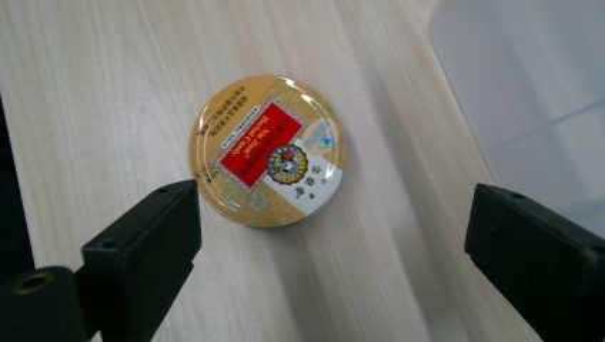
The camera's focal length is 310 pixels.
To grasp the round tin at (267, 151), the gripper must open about 6.9 cm.
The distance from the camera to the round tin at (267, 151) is 13.8 cm.
